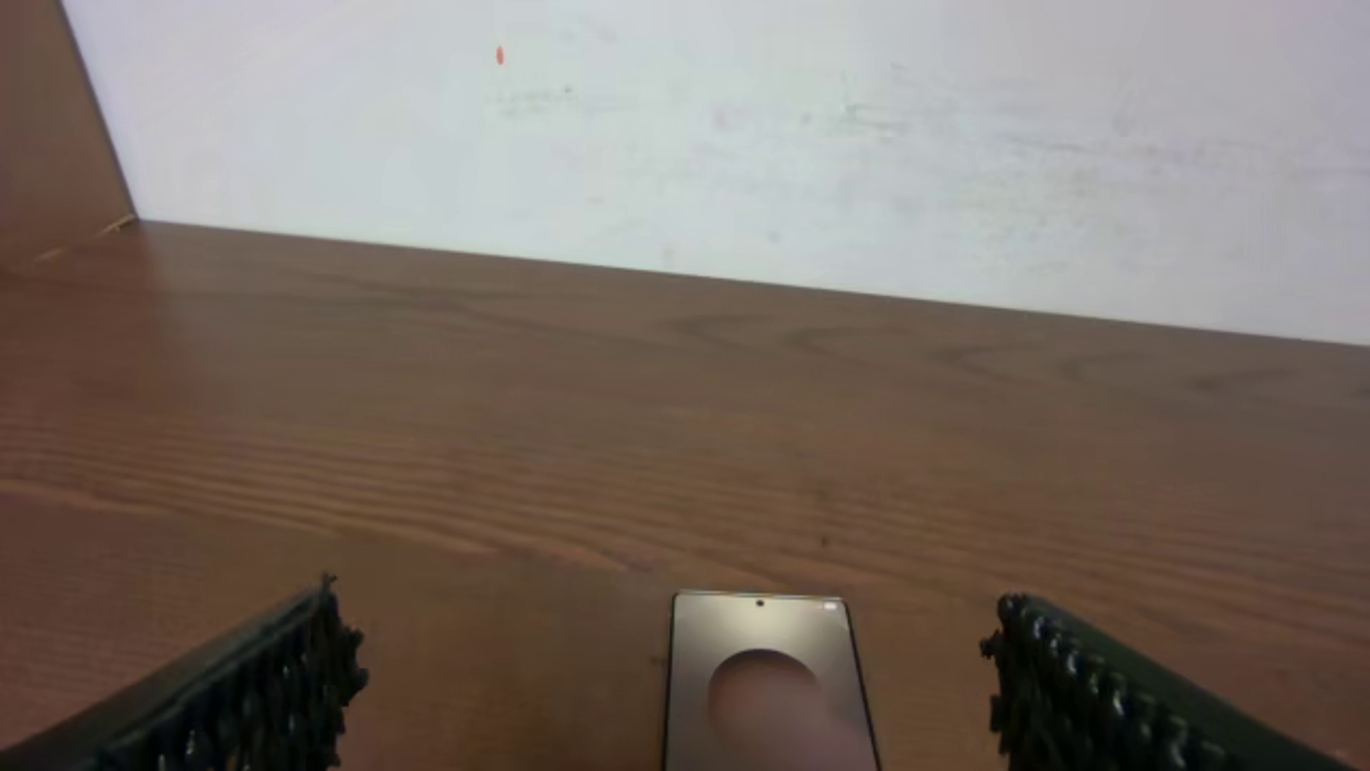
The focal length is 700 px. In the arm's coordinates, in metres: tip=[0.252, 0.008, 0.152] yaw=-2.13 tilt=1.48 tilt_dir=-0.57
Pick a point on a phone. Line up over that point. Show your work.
Phone: pixel (767, 714)
Going straight down, the gripper lands: below the image
Error right in the image ~ 0.043 m
Error up in the image ~ 0.097 m
Image right, in the arm's axes = (cos(yaw), sin(yaw)) = (cos(-2.13), sin(-2.13)) = (-0.531, -0.848)
Image up, in the arm's axes = (-sin(yaw), cos(yaw)) = (0.848, -0.531)
Move = error right * image right + error up * image up = 0.043 * (-0.531, -0.848) + 0.097 * (0.848, -0.531) = (0.059, -0.088) m
Target = tip + move = (0.252, 0.008) + (0.059, -0.088) = (0.311, -0.080) m
Length of the move = sqrt(0.059**2 + (-0.088)**2) = 0.106 m
Lined up before the move (within 0.02 m)? 0.106 >= 0.02, so no
